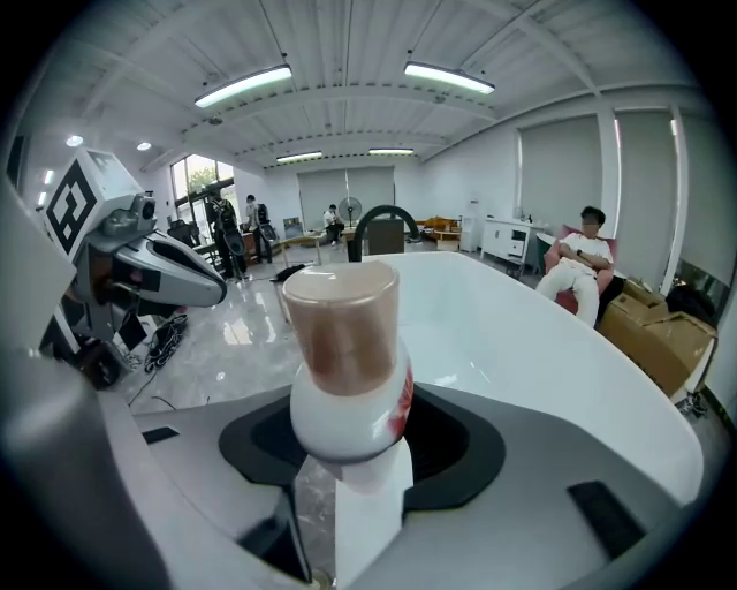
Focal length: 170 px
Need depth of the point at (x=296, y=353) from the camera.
1178 mm.

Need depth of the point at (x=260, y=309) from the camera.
1764 mm.

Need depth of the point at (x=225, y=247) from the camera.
2369 mm.

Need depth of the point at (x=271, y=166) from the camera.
4391 mm.

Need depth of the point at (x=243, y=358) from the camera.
1115 mm.

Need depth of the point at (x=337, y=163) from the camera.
4633 mm.

